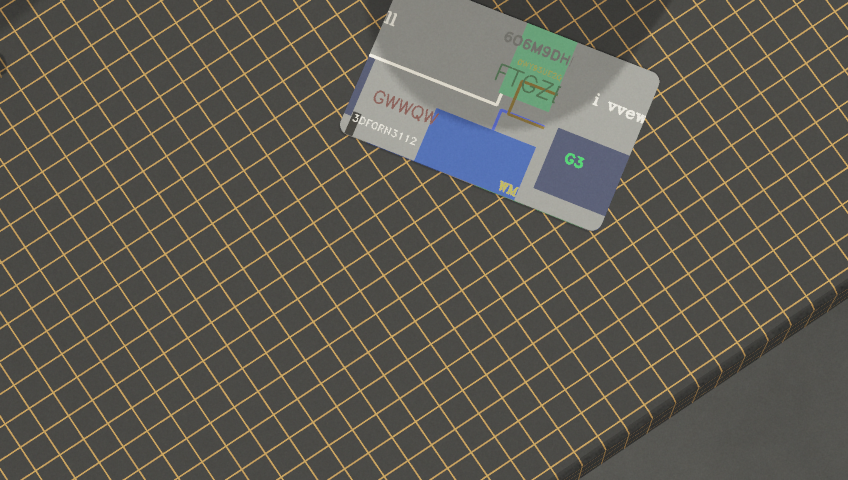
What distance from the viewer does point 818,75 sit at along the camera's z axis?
100.5 cm

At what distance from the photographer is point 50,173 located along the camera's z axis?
3.273ft

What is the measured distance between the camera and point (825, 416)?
1617mm

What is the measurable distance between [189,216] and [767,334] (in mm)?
179

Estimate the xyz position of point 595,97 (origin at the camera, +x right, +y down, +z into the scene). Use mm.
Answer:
(53, -44, 1002)

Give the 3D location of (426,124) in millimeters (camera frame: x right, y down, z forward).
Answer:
(1, -35, 1000)

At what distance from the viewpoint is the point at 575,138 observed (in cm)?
99.9

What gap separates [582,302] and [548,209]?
0.100 feet

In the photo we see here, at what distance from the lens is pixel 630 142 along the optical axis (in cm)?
99.9

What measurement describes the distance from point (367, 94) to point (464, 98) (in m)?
0.03

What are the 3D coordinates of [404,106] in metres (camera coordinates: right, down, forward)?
(-0.006, -0.041, 1.002)

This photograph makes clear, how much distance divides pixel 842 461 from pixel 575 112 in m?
0.65

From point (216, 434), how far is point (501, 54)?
0.15 meters

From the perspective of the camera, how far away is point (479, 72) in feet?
3.29

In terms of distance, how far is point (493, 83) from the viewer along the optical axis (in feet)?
3.29

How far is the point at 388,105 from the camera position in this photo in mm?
1002

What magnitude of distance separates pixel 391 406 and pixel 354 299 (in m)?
0.04

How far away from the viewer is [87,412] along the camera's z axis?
0.98m
